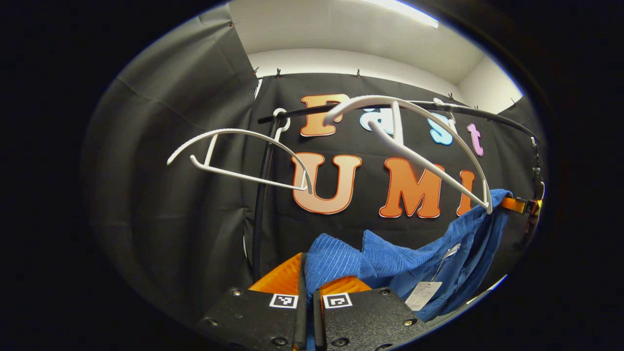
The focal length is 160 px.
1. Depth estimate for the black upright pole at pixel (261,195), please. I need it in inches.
Maybe 12 inches.
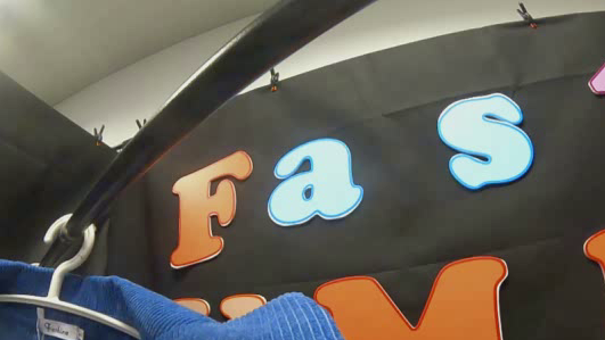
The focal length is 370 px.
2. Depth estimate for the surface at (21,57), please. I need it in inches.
Maybe 74 inches.
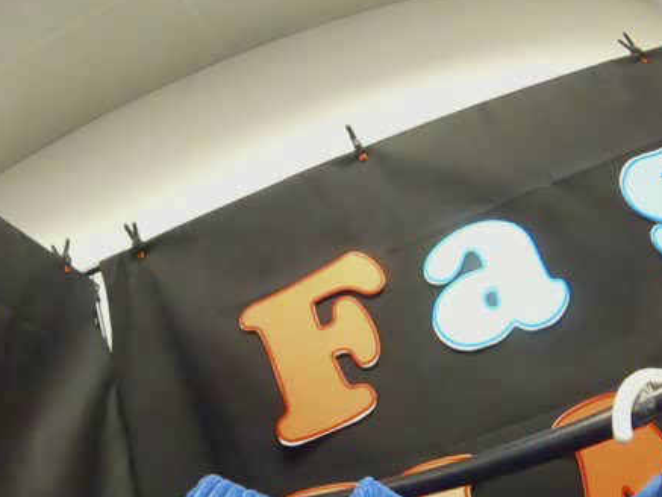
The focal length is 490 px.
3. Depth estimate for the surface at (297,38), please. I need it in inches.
Maybe 77 inches.
